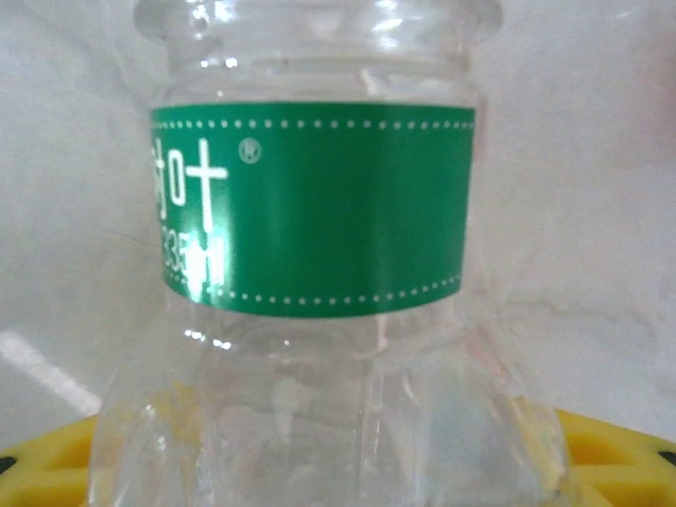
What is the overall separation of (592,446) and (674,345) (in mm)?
126

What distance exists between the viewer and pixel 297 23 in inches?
3.84

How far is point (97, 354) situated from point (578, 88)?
0.15m

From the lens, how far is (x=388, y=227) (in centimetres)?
10.4

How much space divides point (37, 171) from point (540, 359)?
157 millimetres

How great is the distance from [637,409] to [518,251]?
3.60 inches

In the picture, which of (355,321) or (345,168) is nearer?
(345,168)

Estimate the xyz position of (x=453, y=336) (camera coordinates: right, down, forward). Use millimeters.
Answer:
(38, 26, 130)

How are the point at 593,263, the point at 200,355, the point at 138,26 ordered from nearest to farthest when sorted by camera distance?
the point at 138,26 → the point at 200,355 → the point at 593,263

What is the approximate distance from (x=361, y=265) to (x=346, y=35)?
2.23 inches

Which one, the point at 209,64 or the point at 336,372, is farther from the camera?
the point at 336,372

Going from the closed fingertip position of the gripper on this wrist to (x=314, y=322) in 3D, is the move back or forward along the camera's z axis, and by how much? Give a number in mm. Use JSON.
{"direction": "forward", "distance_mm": 25}

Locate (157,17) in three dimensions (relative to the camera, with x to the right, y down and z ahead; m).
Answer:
(-0.039, -0.053, 0.092)

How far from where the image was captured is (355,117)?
0.10 meters

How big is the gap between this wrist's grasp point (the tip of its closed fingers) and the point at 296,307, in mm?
28

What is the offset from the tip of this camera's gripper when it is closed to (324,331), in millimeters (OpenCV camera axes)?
(-3, -13, 28)

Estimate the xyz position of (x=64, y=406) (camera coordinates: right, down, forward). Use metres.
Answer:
(-0.070, 0.040, 0.108)

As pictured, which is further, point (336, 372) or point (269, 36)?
point (336, 372)

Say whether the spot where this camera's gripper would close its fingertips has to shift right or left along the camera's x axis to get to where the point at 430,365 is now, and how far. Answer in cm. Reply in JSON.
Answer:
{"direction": "right", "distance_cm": 3.1}

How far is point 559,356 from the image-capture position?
14.4cm

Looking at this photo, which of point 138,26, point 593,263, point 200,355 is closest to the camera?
point 138,26

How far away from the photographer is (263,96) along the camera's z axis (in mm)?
100

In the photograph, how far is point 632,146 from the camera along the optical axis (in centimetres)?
12.9

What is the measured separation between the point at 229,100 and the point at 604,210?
12.0 centimetres

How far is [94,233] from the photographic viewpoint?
0.10m

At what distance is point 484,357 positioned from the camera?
0.14 meters

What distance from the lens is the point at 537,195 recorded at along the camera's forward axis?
0.412ft
